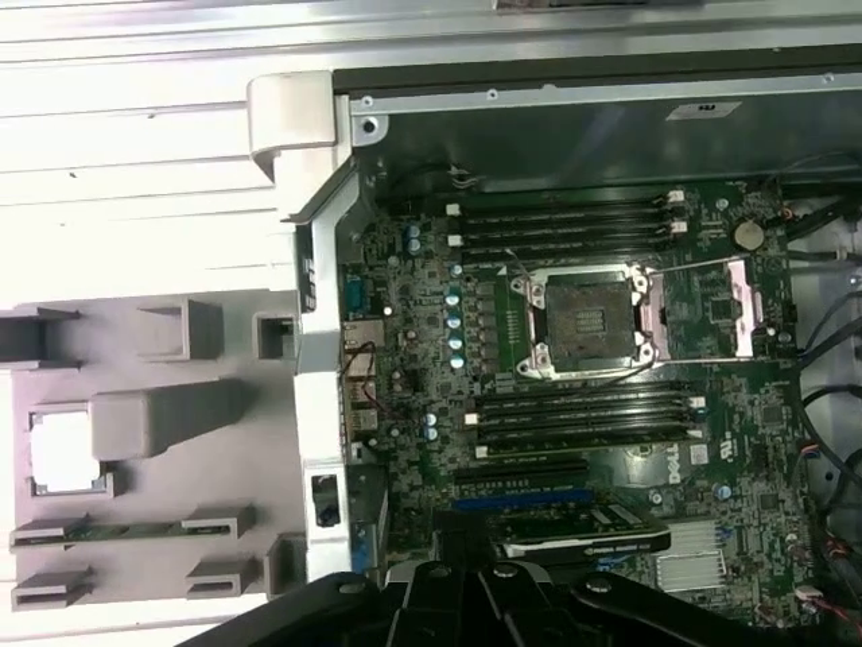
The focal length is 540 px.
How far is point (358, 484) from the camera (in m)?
0.305
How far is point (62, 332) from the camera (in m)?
0.366
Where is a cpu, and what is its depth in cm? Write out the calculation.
Position in the image: (65, 449)
Endpoints: (60, 411), (66, 491)
Size in the image = √((66 - 60)² + (491 - 411)²) = 80 px
True size ≈ 5.3 cm
Depth = focal length · true size / size in the image = 540 · 5.3 / 80 = 35.8 cm
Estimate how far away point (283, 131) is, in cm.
21.0
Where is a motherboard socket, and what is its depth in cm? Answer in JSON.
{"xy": [589, 316], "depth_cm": 36.0}
